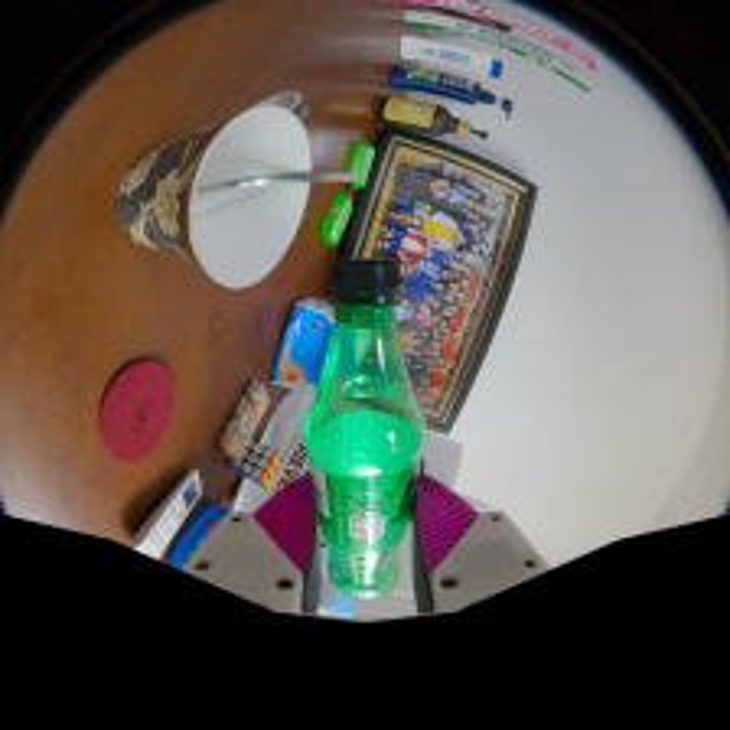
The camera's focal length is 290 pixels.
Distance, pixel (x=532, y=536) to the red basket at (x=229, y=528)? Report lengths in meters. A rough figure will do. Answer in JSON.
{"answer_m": null}

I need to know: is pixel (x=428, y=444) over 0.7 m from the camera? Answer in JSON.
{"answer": false}

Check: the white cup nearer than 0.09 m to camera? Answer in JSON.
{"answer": false}

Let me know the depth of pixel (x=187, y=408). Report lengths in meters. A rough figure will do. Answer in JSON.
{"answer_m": 0.24}

